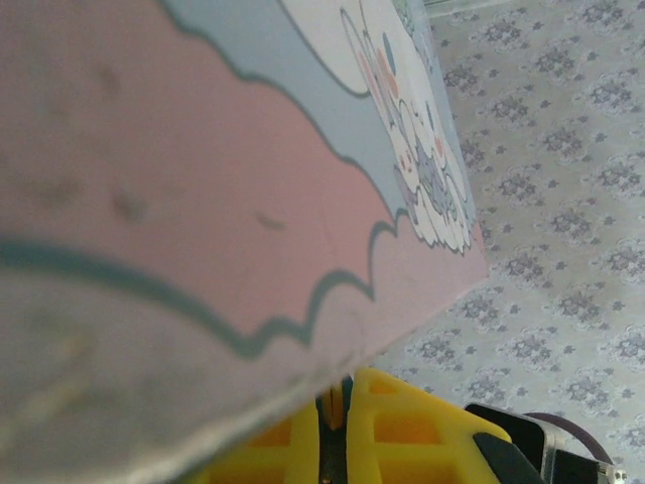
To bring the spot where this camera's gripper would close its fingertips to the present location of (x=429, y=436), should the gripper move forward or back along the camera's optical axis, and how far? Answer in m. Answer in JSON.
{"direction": "back", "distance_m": 0.026}

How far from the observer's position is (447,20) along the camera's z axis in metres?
0.607

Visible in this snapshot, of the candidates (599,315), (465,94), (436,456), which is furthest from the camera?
(465,94)

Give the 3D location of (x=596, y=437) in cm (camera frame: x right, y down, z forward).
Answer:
(36.4, 26.3, 52.9)

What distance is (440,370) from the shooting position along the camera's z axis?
0.584 metres

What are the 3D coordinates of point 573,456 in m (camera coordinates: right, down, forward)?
(0.110, 0.095, 0.174)

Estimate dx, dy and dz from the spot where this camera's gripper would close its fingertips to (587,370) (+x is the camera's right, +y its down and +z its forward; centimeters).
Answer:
(35.5, 14.0, 44.3)

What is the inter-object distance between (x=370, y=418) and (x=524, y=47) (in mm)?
662

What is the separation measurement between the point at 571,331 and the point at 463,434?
23.00 inches

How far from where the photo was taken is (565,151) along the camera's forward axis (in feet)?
1.826

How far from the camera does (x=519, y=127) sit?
57.4 cm

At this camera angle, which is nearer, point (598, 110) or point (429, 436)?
point (429, 436)

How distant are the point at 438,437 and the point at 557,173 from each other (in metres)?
0.598

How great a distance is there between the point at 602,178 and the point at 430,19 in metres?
0.348

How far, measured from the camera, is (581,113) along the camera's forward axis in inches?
21.80

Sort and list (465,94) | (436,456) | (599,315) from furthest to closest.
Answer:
(465,94)
(599,315)
(436,456)

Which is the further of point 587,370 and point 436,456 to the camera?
point 587,370

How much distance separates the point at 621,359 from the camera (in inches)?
20.74

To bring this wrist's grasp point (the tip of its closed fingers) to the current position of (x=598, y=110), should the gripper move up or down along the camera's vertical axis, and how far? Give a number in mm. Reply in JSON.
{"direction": "up", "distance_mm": 220}

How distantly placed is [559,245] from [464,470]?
0.587 meters

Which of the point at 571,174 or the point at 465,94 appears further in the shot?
the point at 465,94

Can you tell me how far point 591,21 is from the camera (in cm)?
55.6

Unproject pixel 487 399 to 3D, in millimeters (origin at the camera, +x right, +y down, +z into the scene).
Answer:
(231, 227, 566)

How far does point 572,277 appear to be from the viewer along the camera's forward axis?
1.793ft

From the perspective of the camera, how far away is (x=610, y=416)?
527 mm

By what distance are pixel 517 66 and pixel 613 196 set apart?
23.0 cm

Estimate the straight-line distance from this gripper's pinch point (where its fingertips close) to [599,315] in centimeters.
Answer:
58.2
